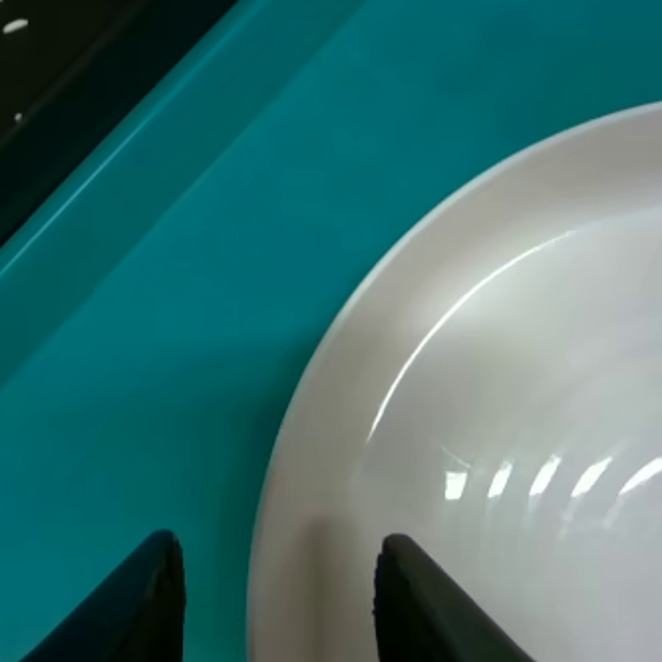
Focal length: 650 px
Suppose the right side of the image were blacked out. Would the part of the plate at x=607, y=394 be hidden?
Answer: Yes.
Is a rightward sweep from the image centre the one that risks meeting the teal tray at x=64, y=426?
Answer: No.
